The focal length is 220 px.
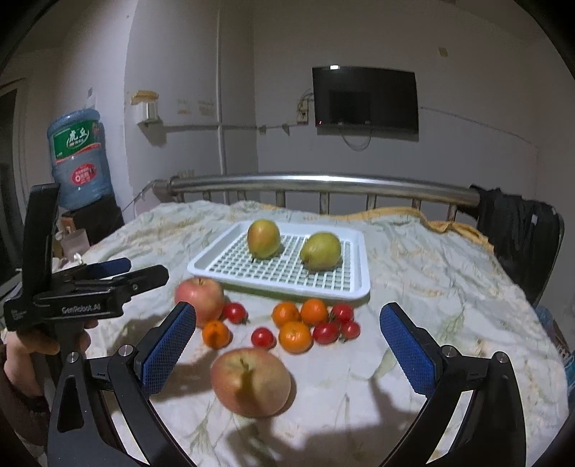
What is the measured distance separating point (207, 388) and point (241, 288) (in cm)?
19.0

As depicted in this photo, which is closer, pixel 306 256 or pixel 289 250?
pixel 306 256

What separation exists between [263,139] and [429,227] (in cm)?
148.7

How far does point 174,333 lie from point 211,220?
592 mm

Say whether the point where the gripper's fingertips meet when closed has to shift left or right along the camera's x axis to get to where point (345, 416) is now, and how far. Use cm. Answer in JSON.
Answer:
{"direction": "right", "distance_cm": 6.0}

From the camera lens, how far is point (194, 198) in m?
0.849

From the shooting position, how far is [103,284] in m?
0.117

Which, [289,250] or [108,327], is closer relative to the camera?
[108,327]

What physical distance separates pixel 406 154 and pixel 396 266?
1375 millimetres

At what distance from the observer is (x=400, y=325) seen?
0.083m

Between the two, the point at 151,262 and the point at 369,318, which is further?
the point at 151,262

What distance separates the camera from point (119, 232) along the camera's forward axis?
489 millimetres

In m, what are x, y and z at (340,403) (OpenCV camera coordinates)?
(0.058, 0.172, 0.181)

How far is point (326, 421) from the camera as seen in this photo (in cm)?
16.3

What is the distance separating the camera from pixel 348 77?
3.908 feet

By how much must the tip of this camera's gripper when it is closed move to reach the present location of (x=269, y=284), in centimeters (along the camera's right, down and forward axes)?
(-2.6, 3.0, 19.9)

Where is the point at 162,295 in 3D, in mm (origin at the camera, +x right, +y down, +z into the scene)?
(-221, 99, 345)

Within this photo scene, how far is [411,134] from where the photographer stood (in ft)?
4.278

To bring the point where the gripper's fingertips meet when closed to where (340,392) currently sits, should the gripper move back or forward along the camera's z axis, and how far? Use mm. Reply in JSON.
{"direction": "forward", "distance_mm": 65}

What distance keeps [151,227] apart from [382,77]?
5.324 ft

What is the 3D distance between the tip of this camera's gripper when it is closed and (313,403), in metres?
0.148

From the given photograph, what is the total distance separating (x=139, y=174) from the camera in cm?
71.6

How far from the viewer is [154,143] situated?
752 mm

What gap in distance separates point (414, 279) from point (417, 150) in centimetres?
143.0

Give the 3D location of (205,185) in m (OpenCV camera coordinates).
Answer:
(-0.285, -0.193, 0.733)

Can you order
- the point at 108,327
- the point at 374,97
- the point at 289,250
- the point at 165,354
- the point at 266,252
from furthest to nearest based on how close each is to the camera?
the point at 374,97 → the point at 289,250 → the point at 266,252 → the point at 108,327 → the point at 165,354

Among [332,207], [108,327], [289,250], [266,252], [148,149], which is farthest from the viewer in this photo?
[332,207]
